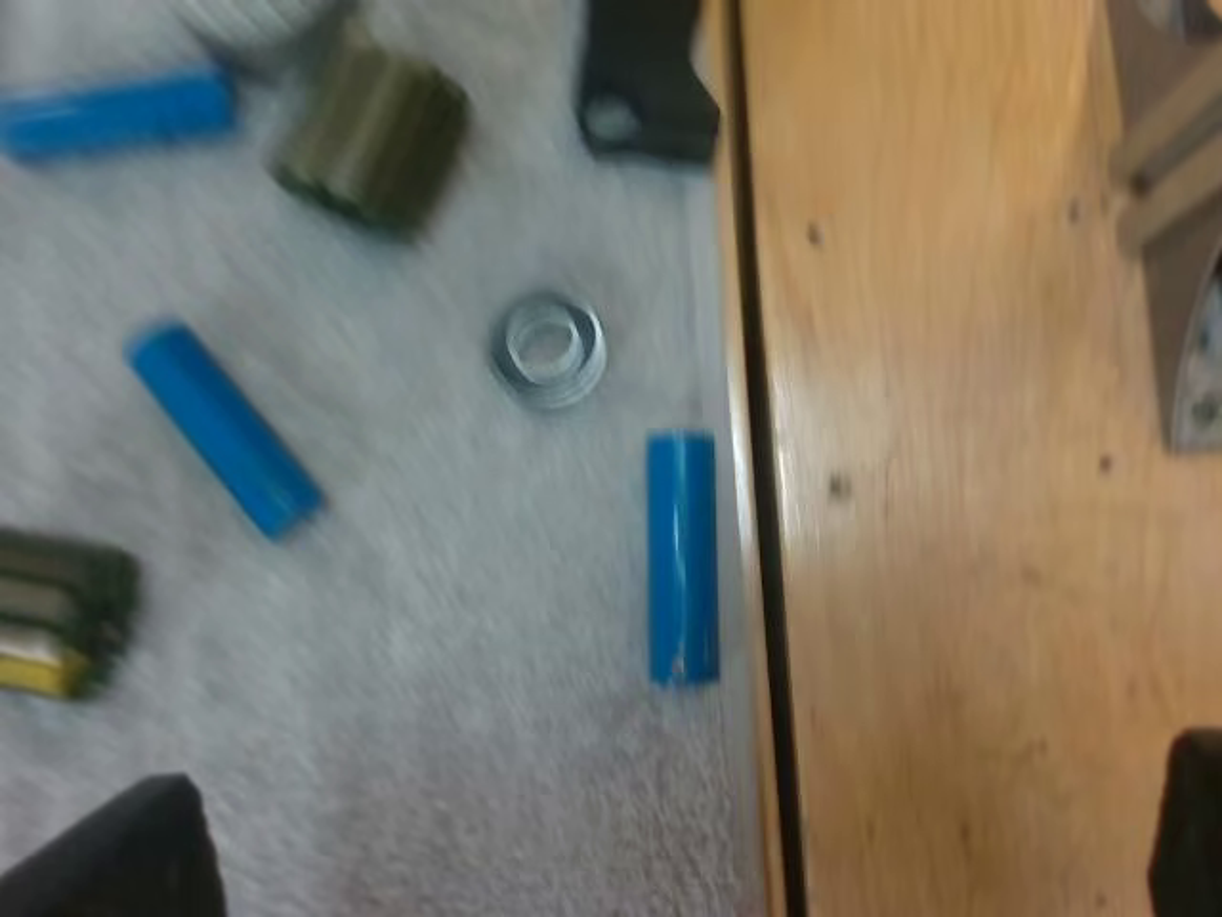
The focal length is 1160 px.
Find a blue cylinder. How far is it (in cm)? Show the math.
Position in the image: (188, 383)
Opposite edges: (146, 330), (299, 521)
Size in the image = sqrt((299 - 146)**2 + (521 - 330)**2) = 245 px
Real size ~ 6.2 cm
Distance from the camera = focal length * real size / size in the image = 1160 * 6.2 / 245 = 29.4 cm
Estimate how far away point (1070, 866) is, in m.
0.29
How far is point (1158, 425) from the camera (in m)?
0.29
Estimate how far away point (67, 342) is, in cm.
30.6
